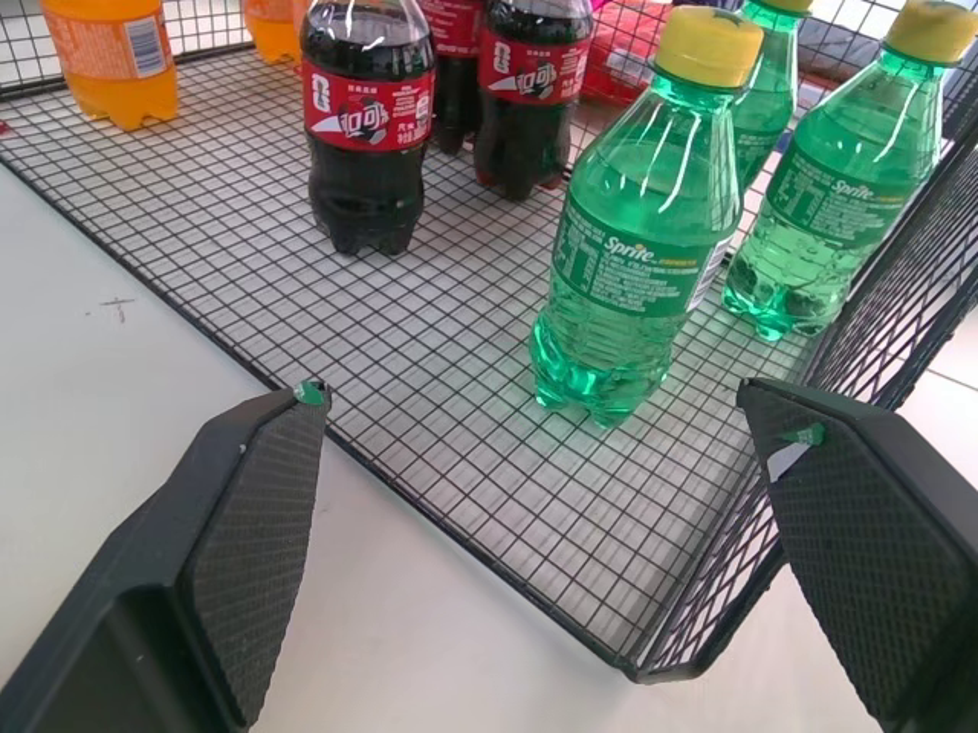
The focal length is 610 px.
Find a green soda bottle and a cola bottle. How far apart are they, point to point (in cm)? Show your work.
Green soda bottle: at (650, 214), depth ≈ 20.1 cm
Cola bottle: at (364, 115), depth ≈ 27.3 cm
Gap across the image ≈ 12.6 cm
Depth gap = 27.3 - 20.1 = 7.2 cm
Distance = √(gap across the image² + depth gap²) = √(12.6² + 7.2²) = 14.5 cm
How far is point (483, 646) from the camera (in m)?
0.206
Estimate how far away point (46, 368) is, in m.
0.252
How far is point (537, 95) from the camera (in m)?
0.339
